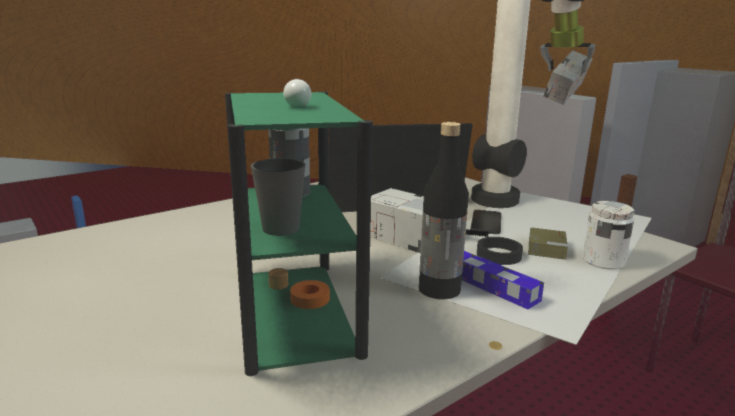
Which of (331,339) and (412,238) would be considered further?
(412,238)

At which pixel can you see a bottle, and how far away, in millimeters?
(444,222), 867 millimeters

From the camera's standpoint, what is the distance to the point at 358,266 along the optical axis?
702 mm

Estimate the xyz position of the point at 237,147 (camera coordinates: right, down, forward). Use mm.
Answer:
(-150, -70, 606)

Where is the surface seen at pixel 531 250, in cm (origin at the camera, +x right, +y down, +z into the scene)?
(34.2, 8.9, 109.3)

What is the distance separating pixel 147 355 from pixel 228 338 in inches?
4.47

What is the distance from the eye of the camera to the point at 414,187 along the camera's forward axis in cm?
133.6

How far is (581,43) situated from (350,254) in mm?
950

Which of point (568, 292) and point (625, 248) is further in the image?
point (625, 248)

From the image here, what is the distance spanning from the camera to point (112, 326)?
82.0cm

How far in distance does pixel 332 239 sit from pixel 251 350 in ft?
0.596

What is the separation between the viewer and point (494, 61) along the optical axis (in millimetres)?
1299

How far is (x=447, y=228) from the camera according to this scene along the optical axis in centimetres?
87.0

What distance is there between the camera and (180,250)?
1093 mm

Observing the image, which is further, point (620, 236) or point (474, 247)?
point (474, 247)

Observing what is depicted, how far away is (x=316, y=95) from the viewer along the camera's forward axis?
0.867 meters

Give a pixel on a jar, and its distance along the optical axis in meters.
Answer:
[608,235], 1.012 meters

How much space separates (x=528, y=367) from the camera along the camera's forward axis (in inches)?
82.46

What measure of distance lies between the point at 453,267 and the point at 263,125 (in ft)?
1.437
